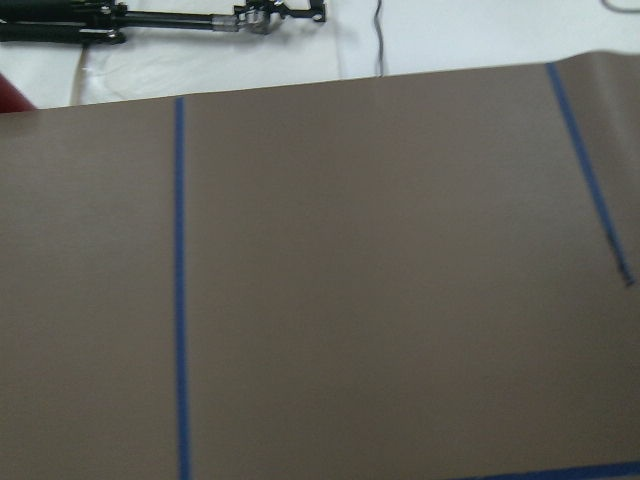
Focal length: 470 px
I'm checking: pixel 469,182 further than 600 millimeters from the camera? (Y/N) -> N.
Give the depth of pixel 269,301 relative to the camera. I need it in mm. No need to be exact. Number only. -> 333
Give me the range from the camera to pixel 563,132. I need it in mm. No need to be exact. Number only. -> 372
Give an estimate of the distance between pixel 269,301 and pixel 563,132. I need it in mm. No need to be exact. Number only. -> 268
